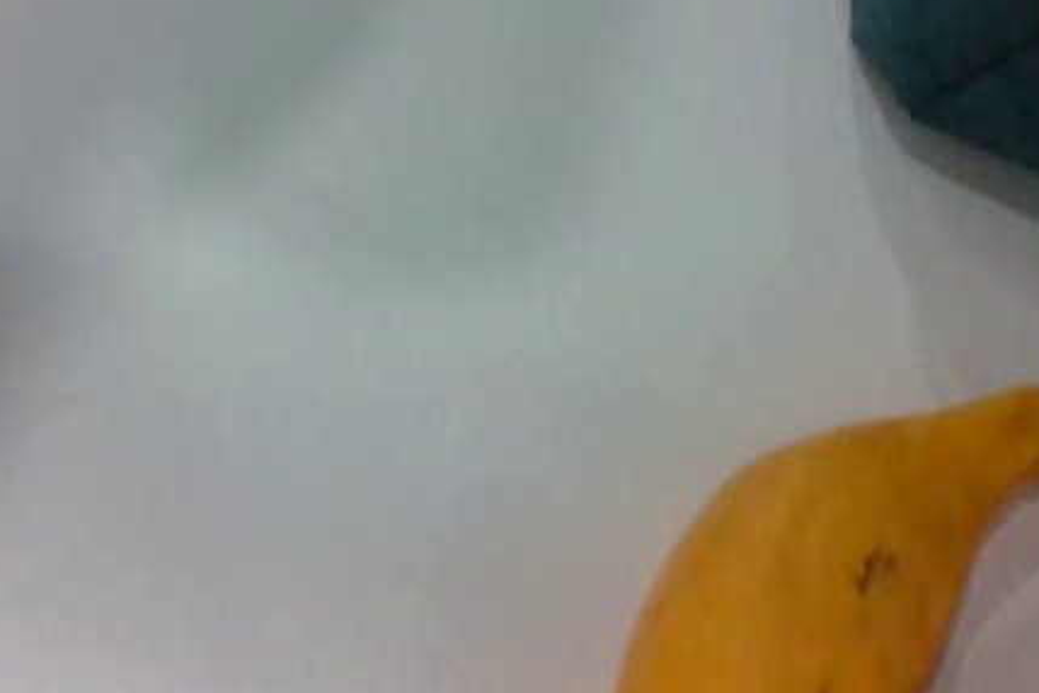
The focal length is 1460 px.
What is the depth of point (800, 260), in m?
0.27
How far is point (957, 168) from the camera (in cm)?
27.1
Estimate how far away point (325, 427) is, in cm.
25.3
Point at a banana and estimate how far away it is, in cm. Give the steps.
Position in the image: (810, 660)
Opposite edges: (681, 539), (932, 675)
Size in pixels = sqrt((932 - 681)^2 + (675 - 539)^2) = 285 px
True size: about 4.0 cm
Depth = focal length * true size / size in pixels = 1460 * 4.0 / 285 = 20.5 cm
